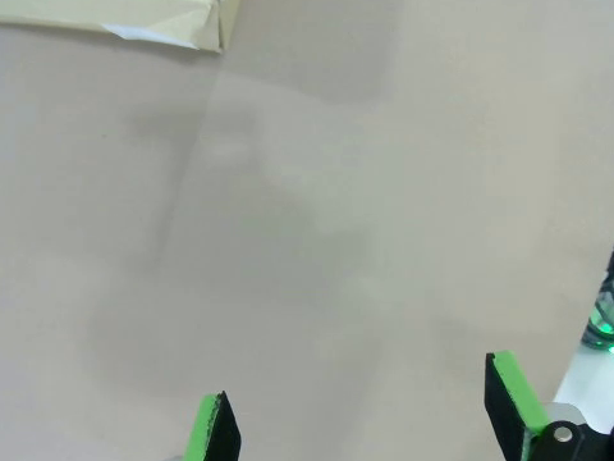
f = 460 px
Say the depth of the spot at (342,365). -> 0.346m
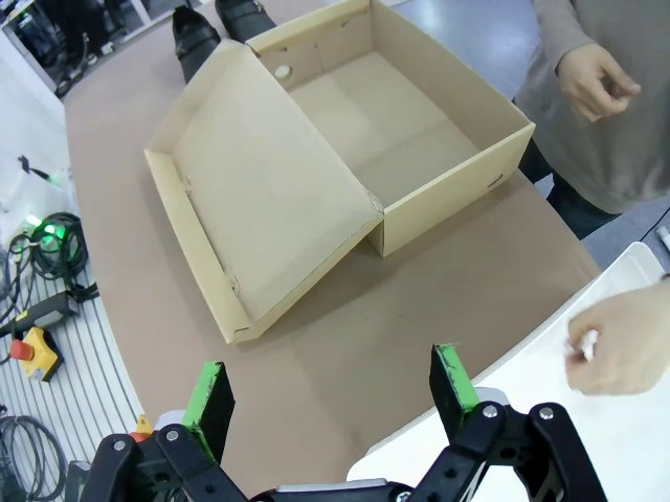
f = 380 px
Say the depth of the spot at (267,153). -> 0.426m
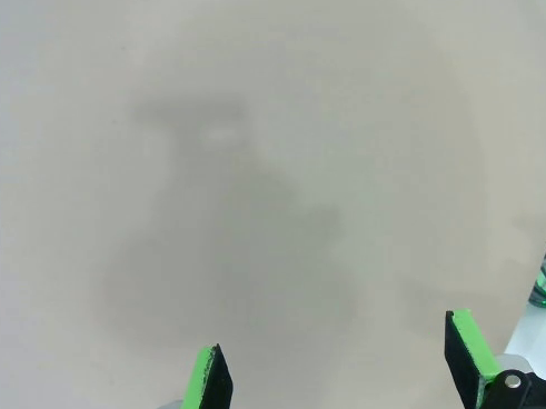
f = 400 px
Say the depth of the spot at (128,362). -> 0.330m
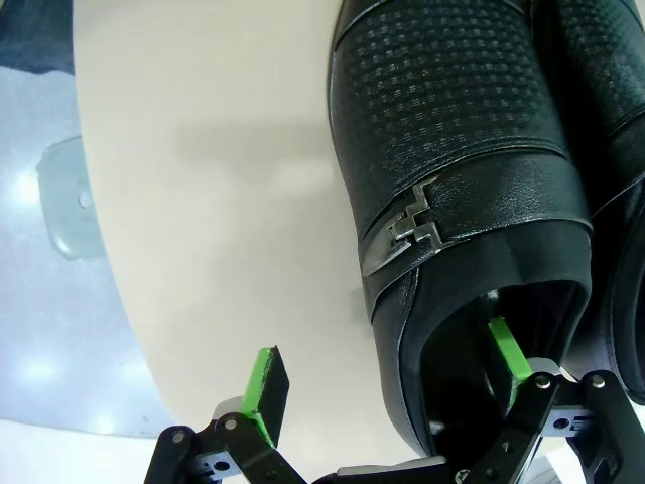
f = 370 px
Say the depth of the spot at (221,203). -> 0.178m
